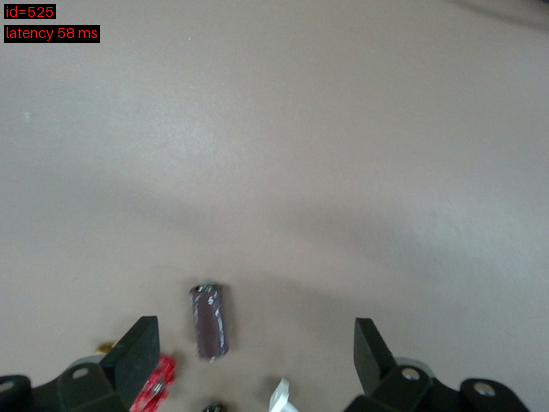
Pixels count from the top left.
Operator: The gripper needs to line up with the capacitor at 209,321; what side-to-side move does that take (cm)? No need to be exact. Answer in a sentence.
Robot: My estimate is 5 cm to the left.
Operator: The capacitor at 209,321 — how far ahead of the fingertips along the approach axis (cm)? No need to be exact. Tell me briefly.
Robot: 13 cm ahead.
